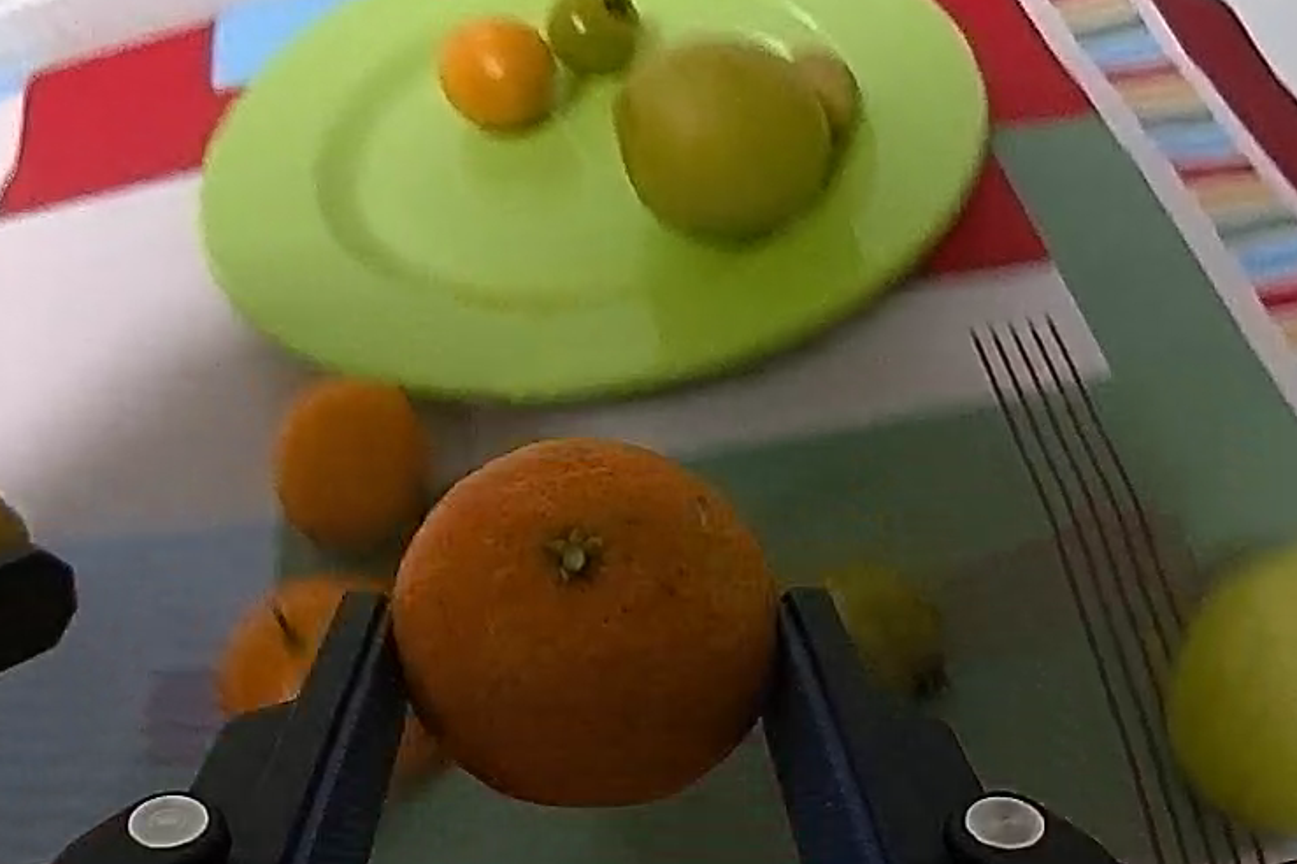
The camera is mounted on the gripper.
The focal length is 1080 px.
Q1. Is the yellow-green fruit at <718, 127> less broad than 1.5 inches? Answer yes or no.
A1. no

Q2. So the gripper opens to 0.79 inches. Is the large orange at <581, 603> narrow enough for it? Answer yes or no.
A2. no

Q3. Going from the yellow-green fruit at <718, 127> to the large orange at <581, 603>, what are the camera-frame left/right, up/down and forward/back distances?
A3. 1 inch to the left; 3 inches down; 5 inches back

